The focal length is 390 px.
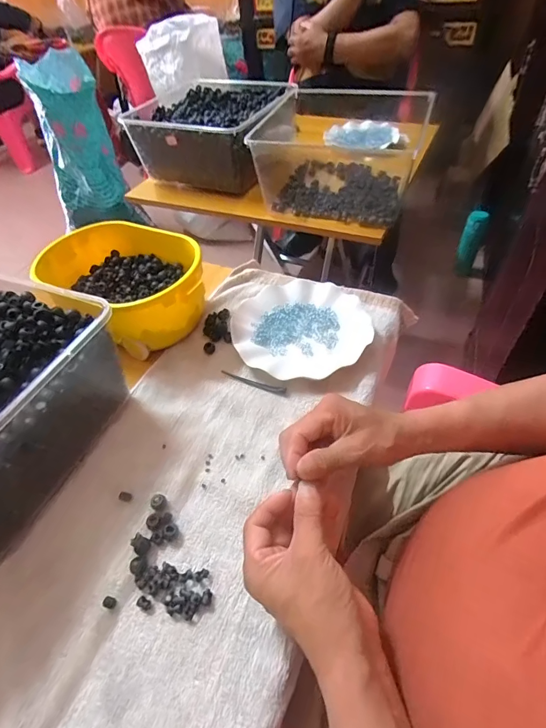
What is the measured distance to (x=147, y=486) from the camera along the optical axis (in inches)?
16.15

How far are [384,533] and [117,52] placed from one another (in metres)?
2.104

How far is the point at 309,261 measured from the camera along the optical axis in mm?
1420

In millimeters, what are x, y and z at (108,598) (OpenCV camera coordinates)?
(-144, 206, 339)

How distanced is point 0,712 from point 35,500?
0.162 meters

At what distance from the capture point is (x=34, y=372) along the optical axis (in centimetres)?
37.7

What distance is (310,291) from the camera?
0.580 m

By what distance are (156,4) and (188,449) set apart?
1.874m

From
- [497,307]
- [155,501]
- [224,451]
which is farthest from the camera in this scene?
[497,307]

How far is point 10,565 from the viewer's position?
0.373 metres

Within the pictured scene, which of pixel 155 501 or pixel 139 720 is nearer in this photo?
pixel 139 720

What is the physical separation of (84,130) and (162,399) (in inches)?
49.86

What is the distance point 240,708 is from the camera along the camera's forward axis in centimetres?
29.0

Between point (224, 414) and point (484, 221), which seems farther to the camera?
point (484, 221)

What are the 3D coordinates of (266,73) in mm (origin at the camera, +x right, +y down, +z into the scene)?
(-27, -1296, 1718)

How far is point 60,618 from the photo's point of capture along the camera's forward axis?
341 millimetres

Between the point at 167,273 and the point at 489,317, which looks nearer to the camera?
the point at 167,273

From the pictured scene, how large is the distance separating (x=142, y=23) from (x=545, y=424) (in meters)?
1.998

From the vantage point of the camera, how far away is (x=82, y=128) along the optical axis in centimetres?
129.0

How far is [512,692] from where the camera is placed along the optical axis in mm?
209

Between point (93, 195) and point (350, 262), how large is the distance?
1.015 m

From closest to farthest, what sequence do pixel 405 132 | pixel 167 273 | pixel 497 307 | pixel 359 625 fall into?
pixel 359 625 < pixel 167 273 < pixel 497 307 < pixel 405 132

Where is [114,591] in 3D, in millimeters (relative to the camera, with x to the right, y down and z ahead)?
(-142, 204, 346)
